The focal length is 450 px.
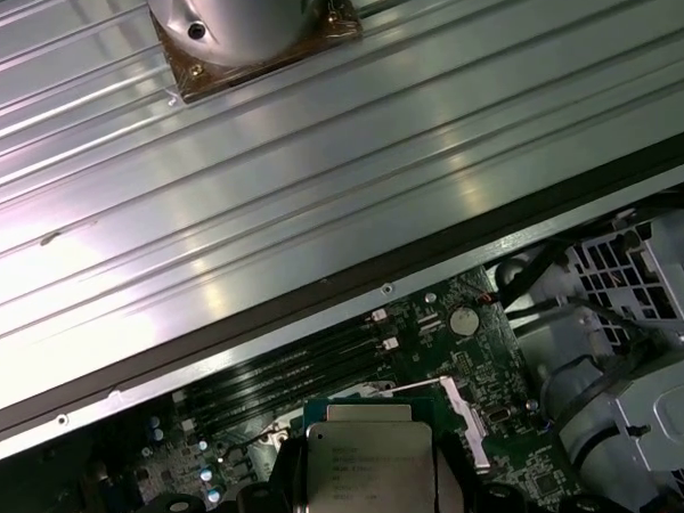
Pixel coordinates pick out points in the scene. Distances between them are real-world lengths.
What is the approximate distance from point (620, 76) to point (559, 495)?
12.83 inches

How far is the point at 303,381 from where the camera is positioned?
1.038 feet

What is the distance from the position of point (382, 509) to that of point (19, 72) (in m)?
0.449

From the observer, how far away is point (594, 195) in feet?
0.590

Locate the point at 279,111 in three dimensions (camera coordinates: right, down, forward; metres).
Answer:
(-0.051, -0.120, 0.374)

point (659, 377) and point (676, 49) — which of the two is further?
point (676, 49)

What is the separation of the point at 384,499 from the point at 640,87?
386 mm

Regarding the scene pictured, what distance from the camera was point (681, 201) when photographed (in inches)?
9.43

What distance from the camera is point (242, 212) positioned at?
36.6 centimetres

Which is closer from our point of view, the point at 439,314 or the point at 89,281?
the point at 439,314

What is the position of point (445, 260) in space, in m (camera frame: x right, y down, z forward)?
(0.040, 0.002, 0.178)

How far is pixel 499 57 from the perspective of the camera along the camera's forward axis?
37.4 cm

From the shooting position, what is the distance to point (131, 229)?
14.40 inches

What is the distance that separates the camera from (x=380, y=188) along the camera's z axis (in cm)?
36.5

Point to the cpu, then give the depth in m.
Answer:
(365, 463), 0.149 m

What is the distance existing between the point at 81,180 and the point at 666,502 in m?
0.473

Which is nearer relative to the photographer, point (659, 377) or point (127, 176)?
point (659, 377)

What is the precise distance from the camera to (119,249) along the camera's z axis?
14.34 inches
